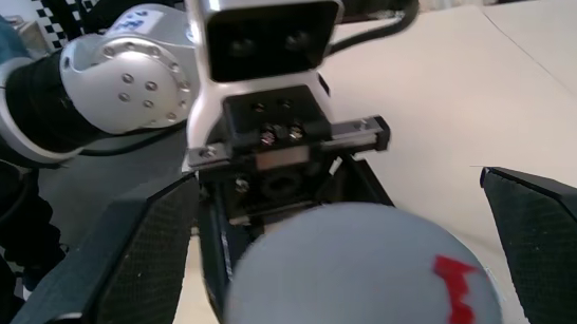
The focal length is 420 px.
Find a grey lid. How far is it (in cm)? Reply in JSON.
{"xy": [365, 302], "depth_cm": 7.3}
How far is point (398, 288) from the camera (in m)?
0.074
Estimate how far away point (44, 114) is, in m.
0.225
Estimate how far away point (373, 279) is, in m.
0.076
